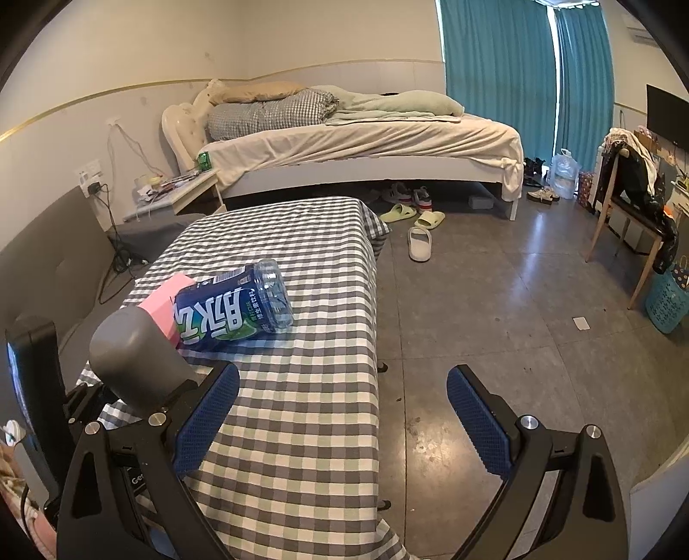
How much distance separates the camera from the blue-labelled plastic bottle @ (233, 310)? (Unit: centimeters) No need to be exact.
About 22 cm from the camera.

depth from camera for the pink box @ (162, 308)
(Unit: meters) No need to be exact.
About 0.23 m from the camera.

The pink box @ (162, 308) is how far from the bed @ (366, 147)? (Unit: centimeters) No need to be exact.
Somewhere around 132 cm.

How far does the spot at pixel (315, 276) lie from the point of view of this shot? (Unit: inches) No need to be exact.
About 13 in from the camera.

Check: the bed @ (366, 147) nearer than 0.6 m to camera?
Nope.

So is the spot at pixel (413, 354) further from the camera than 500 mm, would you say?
Yep.

